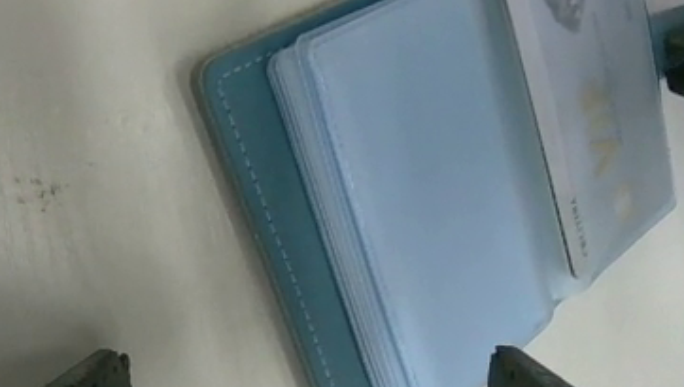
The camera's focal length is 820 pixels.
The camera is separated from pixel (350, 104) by 17cm.
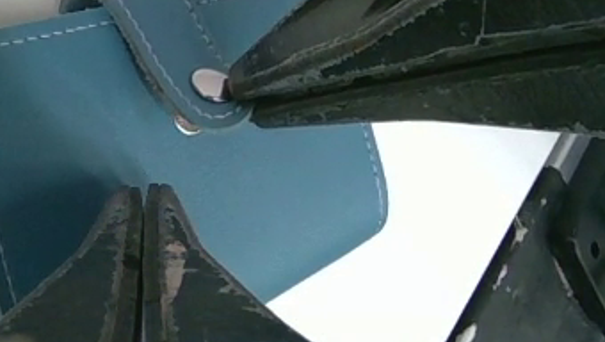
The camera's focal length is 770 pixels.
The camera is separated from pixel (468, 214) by 27cm.
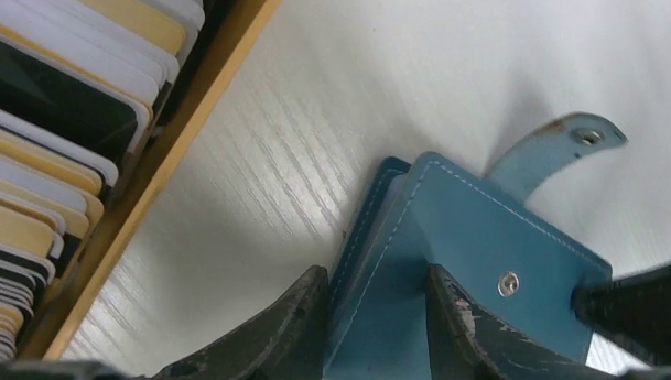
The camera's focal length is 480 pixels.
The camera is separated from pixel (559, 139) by 17cm.
